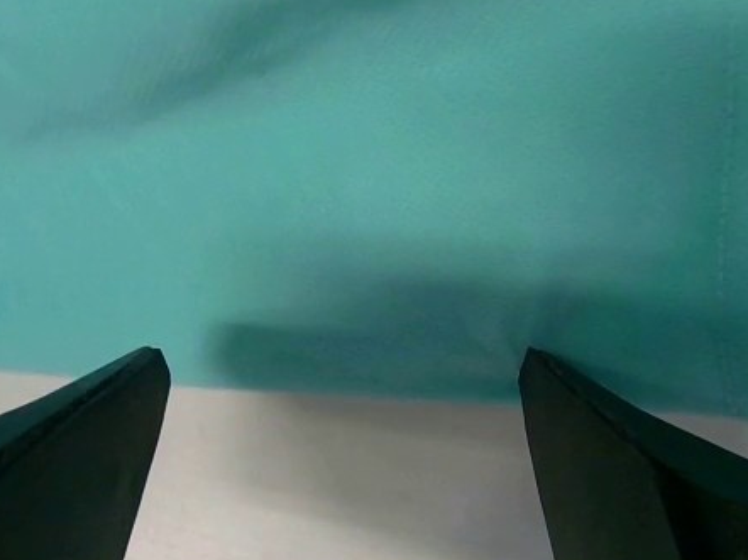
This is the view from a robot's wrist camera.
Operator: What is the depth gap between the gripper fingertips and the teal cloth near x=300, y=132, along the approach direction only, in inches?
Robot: ~1.6 in
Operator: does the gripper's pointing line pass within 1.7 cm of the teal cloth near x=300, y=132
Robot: no
